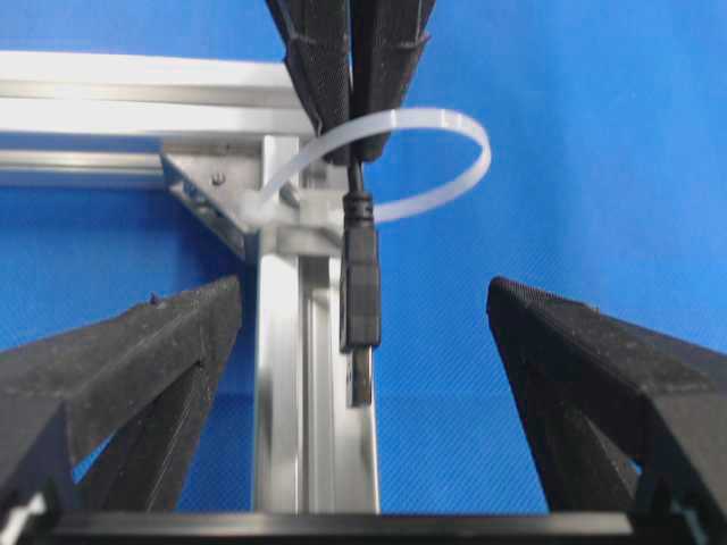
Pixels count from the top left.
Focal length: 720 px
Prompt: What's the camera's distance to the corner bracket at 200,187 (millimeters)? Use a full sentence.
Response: Seen from the camera, the corner bracket at 200,187 lies at a depth of 208 mm.

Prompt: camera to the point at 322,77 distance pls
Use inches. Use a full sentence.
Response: The point at 322,77 has a depth from the camera of 6.5 in.

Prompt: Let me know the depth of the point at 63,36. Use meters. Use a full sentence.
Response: The point at 63,36 sits 0.259 m from the camera.

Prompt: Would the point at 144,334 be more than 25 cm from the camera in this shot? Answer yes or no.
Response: no

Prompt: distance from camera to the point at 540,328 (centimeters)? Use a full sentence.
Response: Seen from the camera, the point at 540,328 lies at a depth of 12.1 cm.

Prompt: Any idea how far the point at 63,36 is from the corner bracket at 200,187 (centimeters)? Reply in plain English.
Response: Straight-line distance, the point at 63,36 to the corner bracket at 200,187: 10.0 cm.

